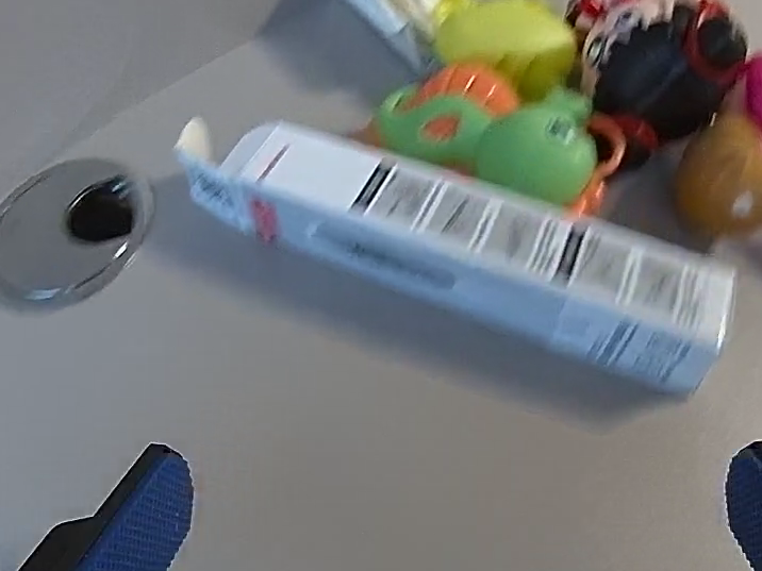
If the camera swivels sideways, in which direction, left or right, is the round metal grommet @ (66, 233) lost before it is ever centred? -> right
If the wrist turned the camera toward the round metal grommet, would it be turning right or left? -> left
